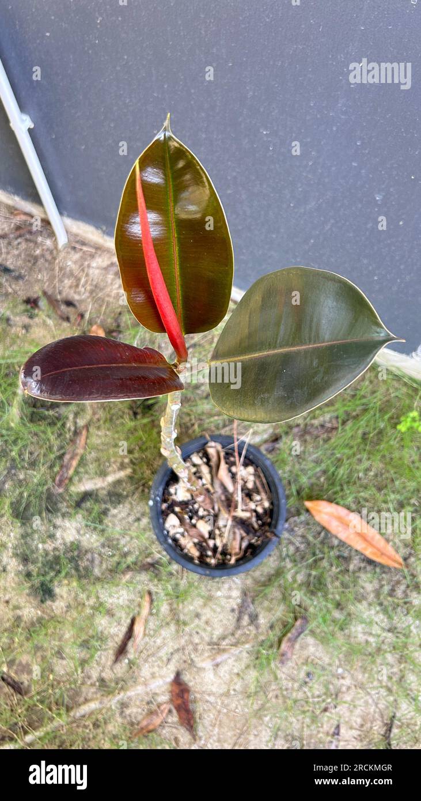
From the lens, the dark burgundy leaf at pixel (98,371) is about 20.0 in away.
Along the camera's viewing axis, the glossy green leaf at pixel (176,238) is 22.6 in out.
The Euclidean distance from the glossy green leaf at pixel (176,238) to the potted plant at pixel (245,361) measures 4.9 in.
